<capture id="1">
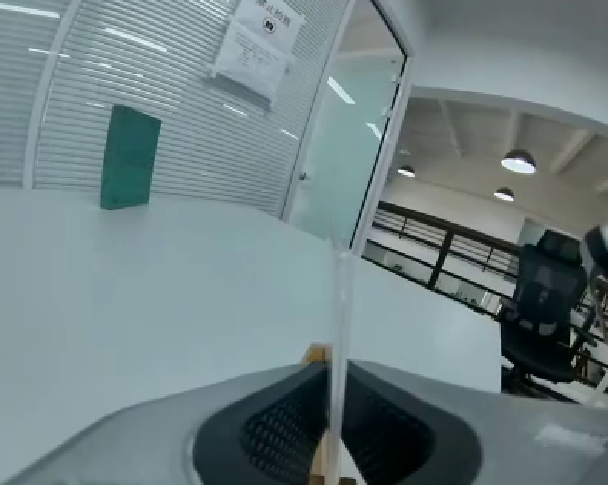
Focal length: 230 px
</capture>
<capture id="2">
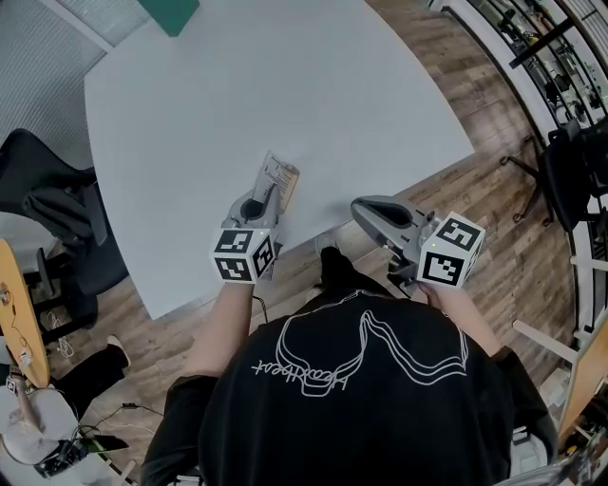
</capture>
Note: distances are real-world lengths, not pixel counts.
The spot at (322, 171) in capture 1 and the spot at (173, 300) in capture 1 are 1.49 meters apart.
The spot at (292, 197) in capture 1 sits 1.33 meters from the camera.
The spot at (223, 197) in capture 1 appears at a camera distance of 1.04 meters.
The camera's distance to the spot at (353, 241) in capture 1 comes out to 2.19 meters.
